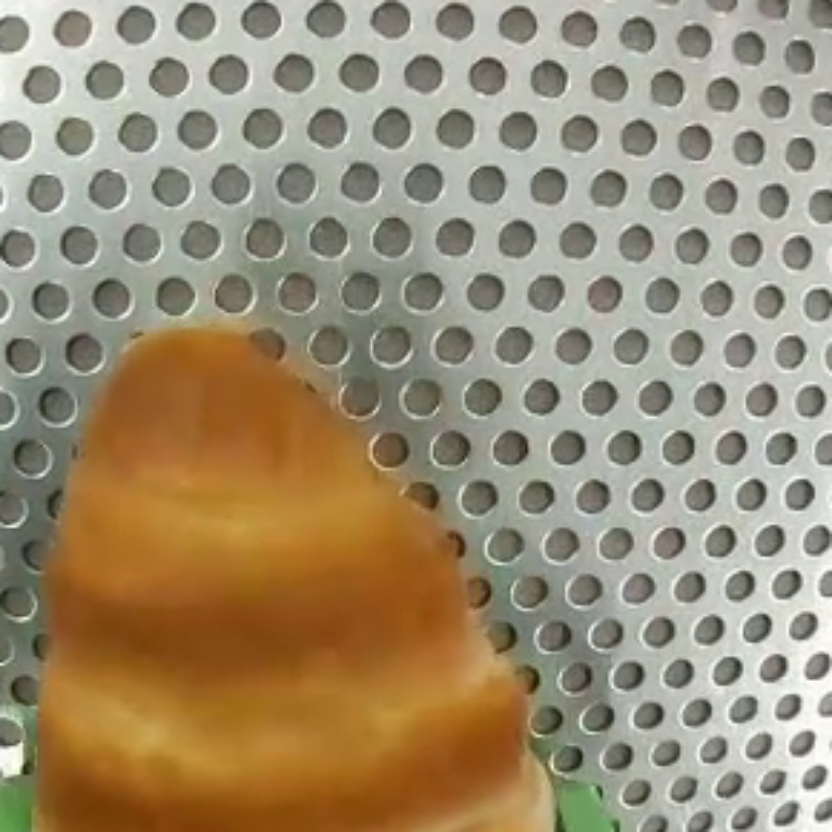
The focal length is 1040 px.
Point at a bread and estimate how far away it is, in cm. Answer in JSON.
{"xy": [285, 744], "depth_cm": 10.8}
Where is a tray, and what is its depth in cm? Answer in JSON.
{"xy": [661, 164], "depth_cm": 12.6}
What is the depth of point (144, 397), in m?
0.113
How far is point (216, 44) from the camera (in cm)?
12.1
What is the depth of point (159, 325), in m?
0.132
